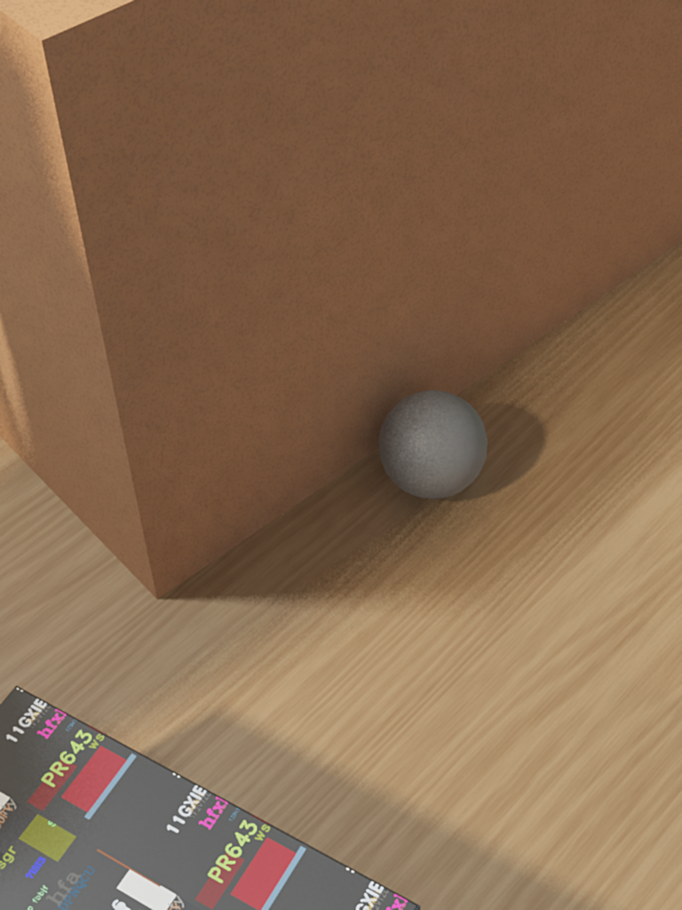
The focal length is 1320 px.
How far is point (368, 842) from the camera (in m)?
0.40
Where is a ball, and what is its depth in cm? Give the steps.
Location: (432, 444)
Endpoints: (379, 444), (487, 444)
Apparent span = 487 - 379 = 108 px
True span: about 3.9 cm
Depth = focal length * true span / apparent span = 1320 * 3.9 / 108 = 47.7 cm
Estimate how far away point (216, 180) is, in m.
0.36
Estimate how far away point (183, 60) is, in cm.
33.1
